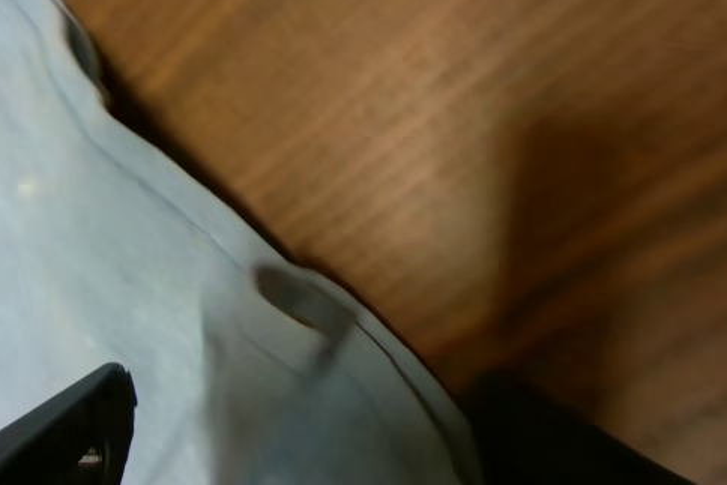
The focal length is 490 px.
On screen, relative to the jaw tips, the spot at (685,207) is higher.
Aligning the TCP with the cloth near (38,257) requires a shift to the left.
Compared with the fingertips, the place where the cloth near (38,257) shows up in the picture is higher.
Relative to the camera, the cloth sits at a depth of 14.2 centimetres.
